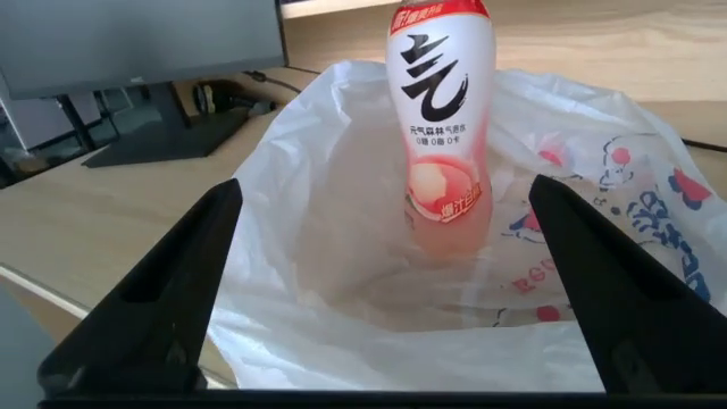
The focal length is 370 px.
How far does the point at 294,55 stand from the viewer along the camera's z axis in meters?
0.690

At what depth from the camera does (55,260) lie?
0.382 m

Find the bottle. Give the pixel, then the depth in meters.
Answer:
(441,135), 0.228 meters

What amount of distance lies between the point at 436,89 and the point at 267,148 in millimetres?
105

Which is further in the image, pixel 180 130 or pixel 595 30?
pixel 180 130

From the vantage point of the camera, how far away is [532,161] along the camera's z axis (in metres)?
0.305

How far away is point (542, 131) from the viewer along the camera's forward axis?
0.291 metres

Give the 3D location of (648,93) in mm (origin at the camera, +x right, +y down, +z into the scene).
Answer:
(372, -141, 478)

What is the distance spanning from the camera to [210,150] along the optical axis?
591 mm

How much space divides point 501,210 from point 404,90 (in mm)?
153

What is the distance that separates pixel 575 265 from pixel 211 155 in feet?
1.886

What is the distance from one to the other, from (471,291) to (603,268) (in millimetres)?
169

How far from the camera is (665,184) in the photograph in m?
0.229

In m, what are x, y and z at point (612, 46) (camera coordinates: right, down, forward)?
(0.321, -0.200, 0.470)

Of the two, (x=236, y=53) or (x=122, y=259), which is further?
(x=236, y=53)

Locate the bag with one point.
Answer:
(340,227)

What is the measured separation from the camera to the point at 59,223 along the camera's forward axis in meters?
0.465

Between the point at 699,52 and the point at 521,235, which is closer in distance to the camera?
the point at 521,235

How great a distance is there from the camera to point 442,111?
0.220m
